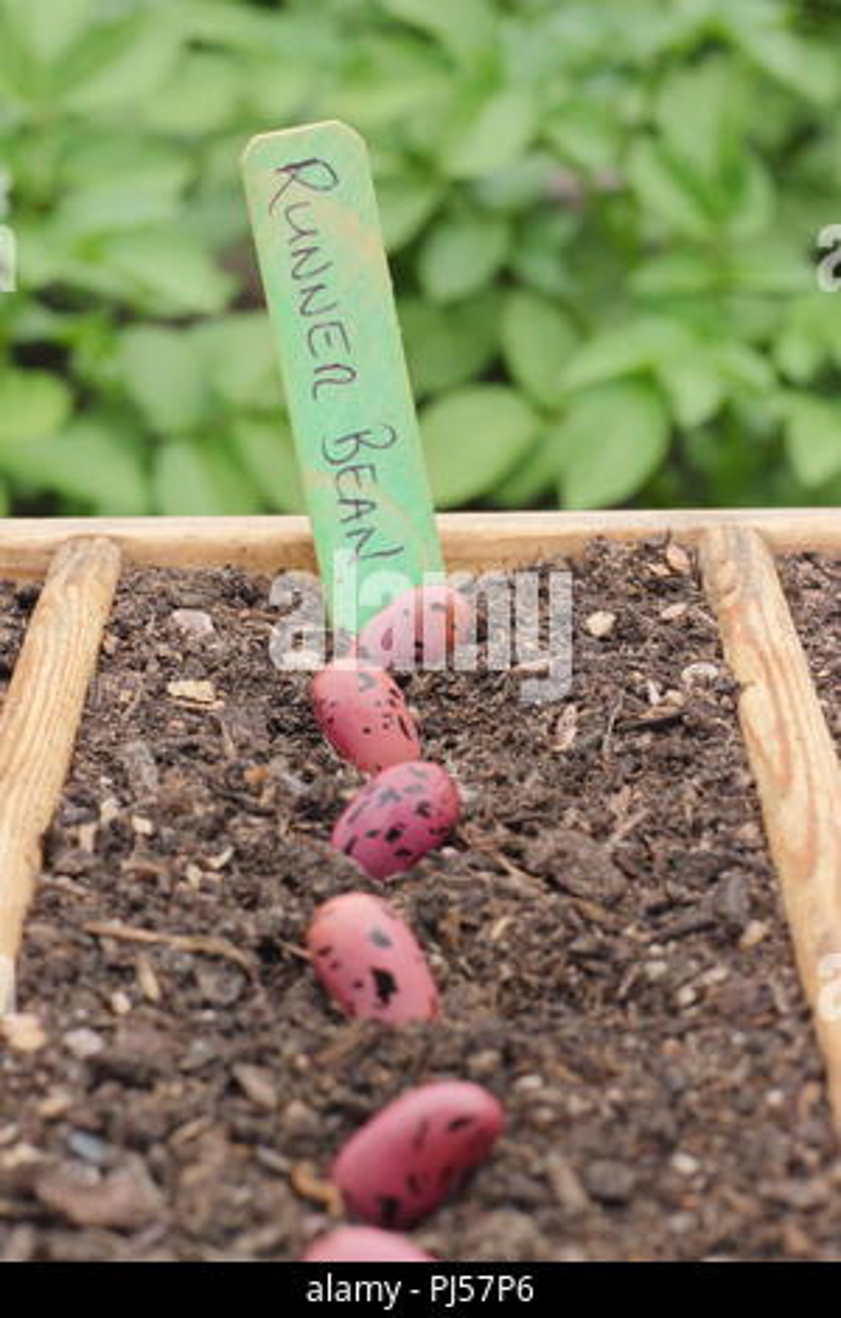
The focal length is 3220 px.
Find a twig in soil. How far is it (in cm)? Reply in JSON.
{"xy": [175, 943], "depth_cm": 44.8}
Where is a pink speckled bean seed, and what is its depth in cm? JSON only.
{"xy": [416, 1151], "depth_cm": 40.2}
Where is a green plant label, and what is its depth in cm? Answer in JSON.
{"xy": [340, 365], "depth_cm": 51.9}
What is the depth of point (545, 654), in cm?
52.1
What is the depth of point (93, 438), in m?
0.76
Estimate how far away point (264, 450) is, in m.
0.74
